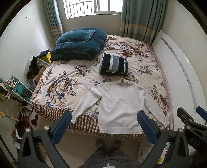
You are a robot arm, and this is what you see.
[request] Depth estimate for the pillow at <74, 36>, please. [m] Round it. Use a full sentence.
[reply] The pillow at <74, 36> lies at roughly 0.89 m from the camera.
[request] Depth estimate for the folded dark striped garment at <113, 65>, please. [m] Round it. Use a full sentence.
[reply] The folded dark striped garment at <113, 65> lies at roughly 0.78 m from the camera.
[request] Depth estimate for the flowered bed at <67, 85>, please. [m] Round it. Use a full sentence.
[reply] The flowered bed at <67, 85> lies at roughly 0.77 m from the camera.
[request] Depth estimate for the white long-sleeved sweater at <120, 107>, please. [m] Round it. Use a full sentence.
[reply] The white long-sleeved sweater at <120, 107> lies at roughly 0.66 m from the camera.
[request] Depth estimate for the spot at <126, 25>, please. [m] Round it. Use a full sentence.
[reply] The spot at <126, 25> lies at roughly 1.18 m from the camera.
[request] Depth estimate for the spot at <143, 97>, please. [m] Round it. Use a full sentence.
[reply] The spot at <143, 97> lies at roughly 0.70 m from the camera.
